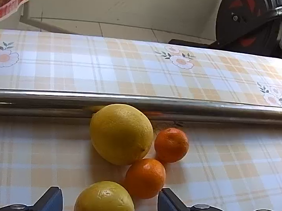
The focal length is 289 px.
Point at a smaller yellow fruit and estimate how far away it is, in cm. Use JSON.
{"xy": [104, 210], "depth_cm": 20.5}
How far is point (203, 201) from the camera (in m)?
0.275
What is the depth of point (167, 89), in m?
0.385
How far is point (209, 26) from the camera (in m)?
1.539
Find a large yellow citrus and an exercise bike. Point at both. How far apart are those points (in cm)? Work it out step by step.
Large yellow citrus: at (120, 134), depth ≈ 25.2 cm
Exercise bike: at (260, 16), depth ≈ 102.8 cm
Gap across the image ≈ 78.5 cm
Depth gap = 102.8 - 25.2 = 77.6 cm
Distance = √(gap across the image² + depth gap²) = √(78.5² + 77.6²) = 110.4 cm
